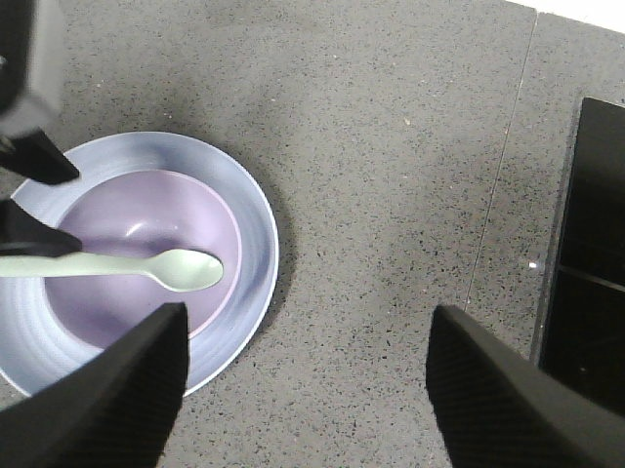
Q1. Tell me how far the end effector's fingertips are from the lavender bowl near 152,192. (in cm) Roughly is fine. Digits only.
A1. 29

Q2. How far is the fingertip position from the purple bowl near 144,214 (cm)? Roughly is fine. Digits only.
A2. 30

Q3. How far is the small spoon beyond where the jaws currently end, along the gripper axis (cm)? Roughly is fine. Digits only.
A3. 22

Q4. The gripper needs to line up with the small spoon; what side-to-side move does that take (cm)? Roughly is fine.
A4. 10 left

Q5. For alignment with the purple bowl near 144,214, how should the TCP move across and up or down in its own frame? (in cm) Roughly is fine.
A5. 13 left, 6 down

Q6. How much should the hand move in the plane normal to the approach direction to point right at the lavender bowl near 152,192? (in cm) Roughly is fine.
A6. 12 left, 4 down

